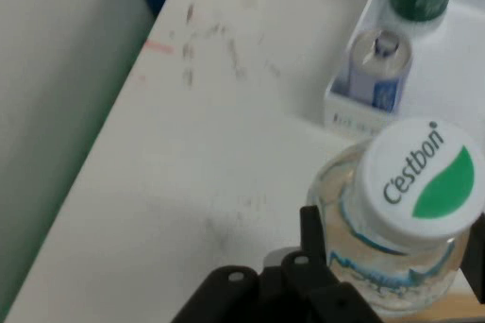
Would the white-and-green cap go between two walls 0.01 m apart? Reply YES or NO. NO
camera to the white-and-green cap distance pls roughly 0.144 m
